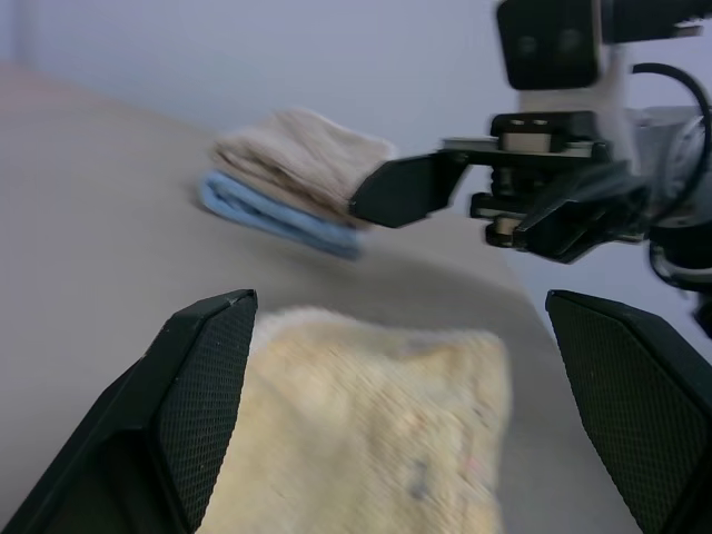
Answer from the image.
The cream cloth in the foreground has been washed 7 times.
Operator: Estimate how far from the lens the blue cloth seen at (272, 215) is.
Robot: 14.6 inches from the camera.
Operator: Need to know the nearer one: the spot at pixel (693, 166) or the spot at pixel (230, 160).
Robot: Looks like the spot at pixel (693, 166).
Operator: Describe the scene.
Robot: Folded cloths lie on a plain grey surface, with a fluffy cream one in the foreground and a small stack farther back. Black gripper jaws show at the lower edges of the picture. Another robot arm with a dark gripper reaches in from the right.
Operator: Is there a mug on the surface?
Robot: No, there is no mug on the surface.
Operator: Where along the depth axis is the beige towel seen at (299, 157), counting from the camera?
Robot: Looks like 14.2 inches.
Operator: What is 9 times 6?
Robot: 9 times 6 is 54.
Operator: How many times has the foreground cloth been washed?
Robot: It has been washed 7 times.
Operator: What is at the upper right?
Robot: It is a robot arm with a black gripper.
